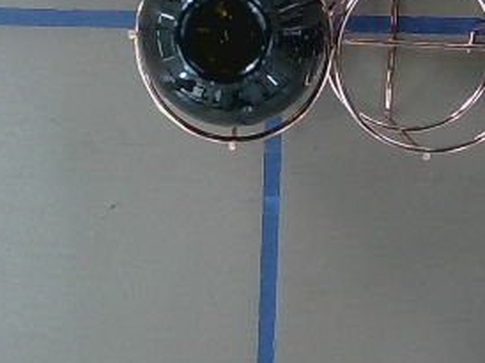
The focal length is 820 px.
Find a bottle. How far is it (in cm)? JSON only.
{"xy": [234, 27], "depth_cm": 21.1}
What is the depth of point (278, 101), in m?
0.30
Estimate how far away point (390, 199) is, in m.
0.48
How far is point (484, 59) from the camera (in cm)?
46.6
